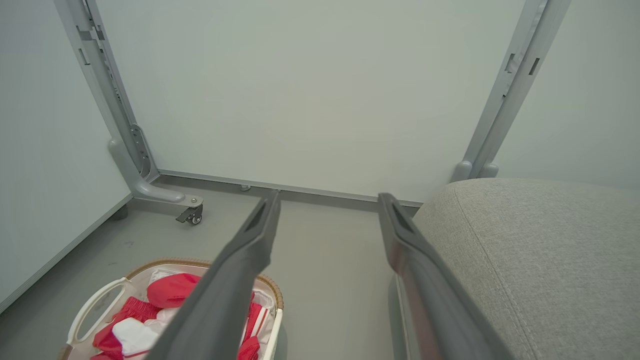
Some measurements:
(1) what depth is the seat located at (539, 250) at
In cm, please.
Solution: Close to 26.2 centimetres.
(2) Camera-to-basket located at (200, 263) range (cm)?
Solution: Looks like 45.8 centimetres.
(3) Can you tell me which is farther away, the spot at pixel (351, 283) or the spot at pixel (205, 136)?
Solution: I think the spot at pixel (205, 136).
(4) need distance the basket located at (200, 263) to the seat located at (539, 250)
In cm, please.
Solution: approx 51.3 centimetres
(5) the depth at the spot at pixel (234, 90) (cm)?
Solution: It's roughly 64.0 centimetres from the lens.
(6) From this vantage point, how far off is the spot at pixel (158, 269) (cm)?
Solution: The depth is 45.5 centimetres.
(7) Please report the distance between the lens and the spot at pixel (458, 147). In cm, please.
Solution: Its depth is about 64.0 centimetres.
